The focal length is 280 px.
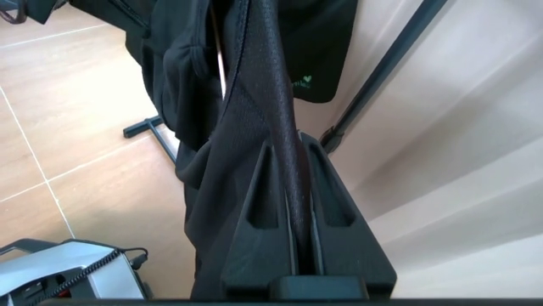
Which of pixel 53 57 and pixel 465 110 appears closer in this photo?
pixel 465 110

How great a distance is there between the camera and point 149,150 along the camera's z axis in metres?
1.264

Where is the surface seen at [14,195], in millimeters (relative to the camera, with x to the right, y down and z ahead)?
(-977, 163, 1037)

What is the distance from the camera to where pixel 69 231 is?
102.3 cm

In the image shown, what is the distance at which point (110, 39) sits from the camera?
1.521 metres

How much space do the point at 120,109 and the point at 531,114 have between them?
146.6cm

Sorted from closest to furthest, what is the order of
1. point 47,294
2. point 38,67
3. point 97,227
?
point 47,294, point 97,227, point 38,67

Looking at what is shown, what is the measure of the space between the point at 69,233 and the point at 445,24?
1314 millimetres

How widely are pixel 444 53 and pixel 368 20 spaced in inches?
7.49

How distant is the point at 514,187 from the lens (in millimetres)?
536

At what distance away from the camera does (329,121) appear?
2.839 feet

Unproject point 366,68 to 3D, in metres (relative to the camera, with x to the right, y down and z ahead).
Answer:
(0.243, -0.214, 0.691)

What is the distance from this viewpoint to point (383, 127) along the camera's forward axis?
70.8 cm

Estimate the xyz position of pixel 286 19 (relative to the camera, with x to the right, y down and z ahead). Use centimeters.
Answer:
(3.6, -28.9, 59.0)

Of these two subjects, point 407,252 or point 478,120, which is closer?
point 478,120

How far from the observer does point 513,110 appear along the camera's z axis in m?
0.490

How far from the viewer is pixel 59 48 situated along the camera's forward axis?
55.63 inches

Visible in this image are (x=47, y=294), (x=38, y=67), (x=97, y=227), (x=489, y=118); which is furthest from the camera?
(x=38, y=67)

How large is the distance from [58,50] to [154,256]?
1.187m

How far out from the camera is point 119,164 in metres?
1.199

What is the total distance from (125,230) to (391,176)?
0.997 metres

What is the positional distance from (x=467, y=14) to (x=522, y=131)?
0.232 m

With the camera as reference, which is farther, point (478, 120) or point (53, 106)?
point (53, 106)
